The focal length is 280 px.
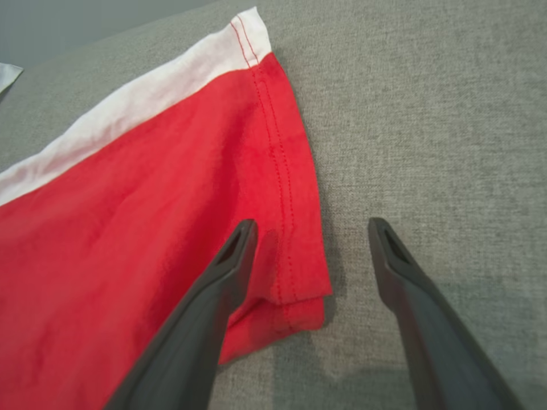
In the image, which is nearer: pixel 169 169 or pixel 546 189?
pixel 546 189

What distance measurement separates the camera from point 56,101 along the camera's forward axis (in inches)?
9.85

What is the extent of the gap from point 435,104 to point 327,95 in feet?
0.161

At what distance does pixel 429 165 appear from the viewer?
0.105 meters

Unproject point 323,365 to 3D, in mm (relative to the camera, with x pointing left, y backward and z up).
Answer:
(-18, -97, -59)

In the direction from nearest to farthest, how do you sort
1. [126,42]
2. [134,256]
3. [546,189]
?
[546,189], [134,256], [126,42]

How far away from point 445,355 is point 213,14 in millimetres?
243

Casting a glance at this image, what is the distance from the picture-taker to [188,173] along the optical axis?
0.156 m

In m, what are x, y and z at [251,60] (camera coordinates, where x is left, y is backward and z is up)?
(0.012, -0.170, 0.084)

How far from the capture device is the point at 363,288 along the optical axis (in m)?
0.100

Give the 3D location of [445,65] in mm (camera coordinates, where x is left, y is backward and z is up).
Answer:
(-75, -118, 61)

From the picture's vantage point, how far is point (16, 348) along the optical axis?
0.155 m

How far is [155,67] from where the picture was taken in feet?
0.688

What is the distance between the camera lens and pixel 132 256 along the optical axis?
151 mm

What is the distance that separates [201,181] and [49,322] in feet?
0.376

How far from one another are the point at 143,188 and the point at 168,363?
0.131 metres

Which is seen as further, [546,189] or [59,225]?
[59,225]

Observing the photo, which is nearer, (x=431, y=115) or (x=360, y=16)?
(x=431, y=115)

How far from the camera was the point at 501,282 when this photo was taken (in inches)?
3.28

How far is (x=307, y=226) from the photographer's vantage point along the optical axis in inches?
4.54

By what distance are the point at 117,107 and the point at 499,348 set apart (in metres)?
0.239

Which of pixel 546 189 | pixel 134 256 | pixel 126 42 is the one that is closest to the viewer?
pixel 546 189

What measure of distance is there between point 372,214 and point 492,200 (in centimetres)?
4.2
